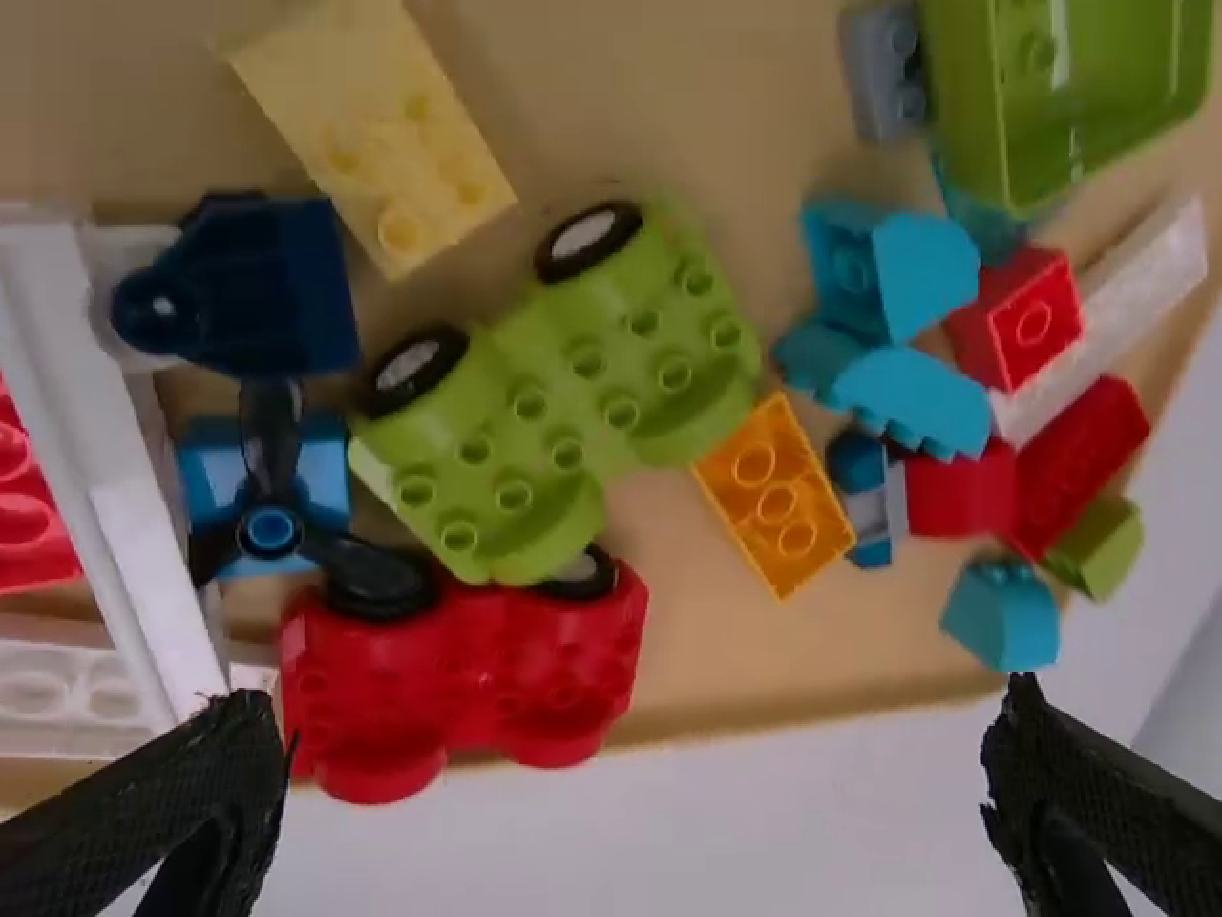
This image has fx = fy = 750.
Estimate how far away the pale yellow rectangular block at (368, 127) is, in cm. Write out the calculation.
Physical span ≈ 3.2 cm
Endpoints: (306, 170), (446, 76)
Span in pixels = √((446 - 306)² + (170 - 76)²) = 169 px
Distance = focal length × physical span / span in pixels = 750 × 3.2 / 169 = 14.2 cm
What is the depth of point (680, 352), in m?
0.180
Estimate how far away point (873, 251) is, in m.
0.182
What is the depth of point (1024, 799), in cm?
8.6
